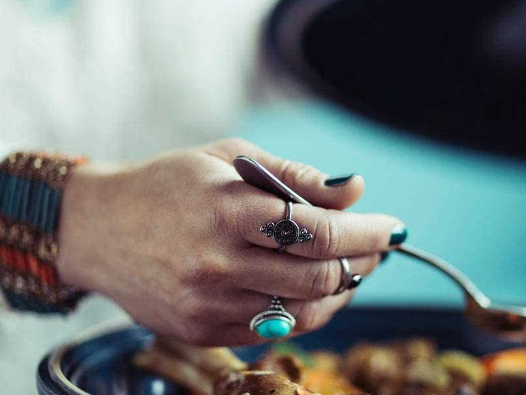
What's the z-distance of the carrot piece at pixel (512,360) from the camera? 67.1 centimeters
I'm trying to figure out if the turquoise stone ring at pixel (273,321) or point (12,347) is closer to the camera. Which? The turquoise stone ring at pixel (273,321)
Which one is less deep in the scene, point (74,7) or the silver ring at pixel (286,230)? The silver ring at pixel (286,230)
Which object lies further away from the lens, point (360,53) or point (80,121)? Point (80,121)
